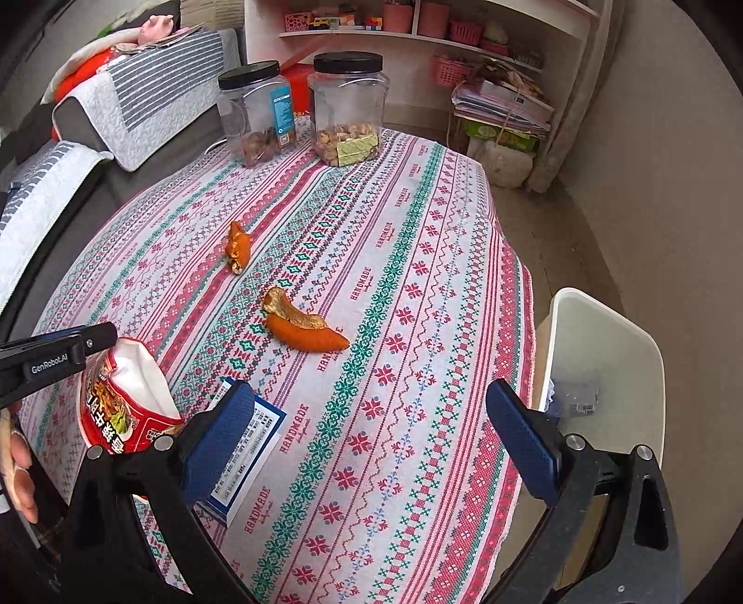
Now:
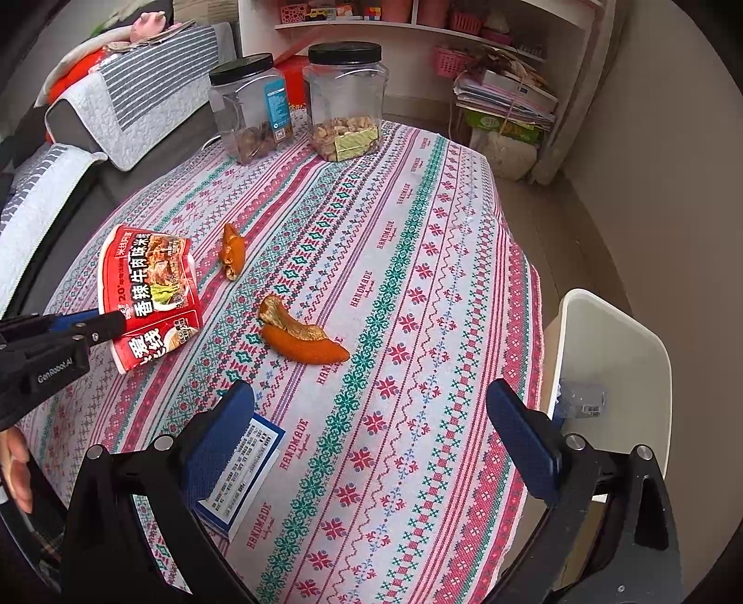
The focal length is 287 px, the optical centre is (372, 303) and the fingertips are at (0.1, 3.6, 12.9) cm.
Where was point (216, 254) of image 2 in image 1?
[222, 250]
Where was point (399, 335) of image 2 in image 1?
[396, 327]
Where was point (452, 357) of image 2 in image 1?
[447, 348]
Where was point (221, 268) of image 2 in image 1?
[227, 262]
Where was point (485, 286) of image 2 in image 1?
[478, 284]
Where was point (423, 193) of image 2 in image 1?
[420, 197]
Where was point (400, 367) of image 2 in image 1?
[397, 356]
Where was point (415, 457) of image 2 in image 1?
[411, 442]
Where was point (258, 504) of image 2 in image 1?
[257, 487]
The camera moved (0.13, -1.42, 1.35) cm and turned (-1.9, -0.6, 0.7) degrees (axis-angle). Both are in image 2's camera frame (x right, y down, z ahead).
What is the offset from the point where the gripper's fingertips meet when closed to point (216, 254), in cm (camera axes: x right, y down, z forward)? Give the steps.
Same point in image 1: (222, 250)
Lens distortion: large, but it has little effect on this depth
Without the rotation = (222, 250) rotated by (1.9, 0.6, -0.7) degrees = (224, 242)
Parallax in y = 242 - 254 = -12 px
Pixels from centre = 242 - 303 = -61 px
Depth = (focal length * move down - pixels from centre * move ahead) / parallax = (287 * (-1.42) - (-61) * 1.35) / (-12) = (-407.54 - (-82.35)) / (-12) = -325.19 / (-12) = 27.1 cm
Right of the camera ~ -16.6 cm
Down from the camera ~ -5.2 cm
From the fingertips = (right, down, depth) - fingertips = (-16.6, -5.2, 27.1) - (0.1, 3.6, 12.9) = (-16.7, -8.8, 14.2) cm
If I closed now, would that point be between the fingertips? no
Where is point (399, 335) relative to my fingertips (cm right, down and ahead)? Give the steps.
Same point in image 1: (396, 327)
Lens distortion: small
Without the rotation = (396, 327) rotated by (1.9, 0.6, -0.7) degrees = (399, 317)
Parallax in y = 317 - 335 = -18 px
Pixels from centre = 317 - 303 = 14 px
Depth = (focal length * move down - pixels from centre * move ahead) / parallax = (287 * (-1.42) - 14 * 1.35) / (-18) = (-407.54 - 18.9) / (-18) = -426.44 / (-18) = 23.7 cm
Right of the camera = (x - centre x) * depth / focal length = (399 - 372) * 23.7 / 287 = 2.2 cm
Down from the camera = (y - centre y) * depth / focal length = (335 - 303) * 23.7 / 287 = 2.6 cm
From the fingertips = (right, down, depth) - fingertips = (2.2, 2.6, 23.7) - (0.1, 3.6, 12.9) = (2.1, -1.0, 10.8) cm
If I closed now, would that point be between the fingertips? no
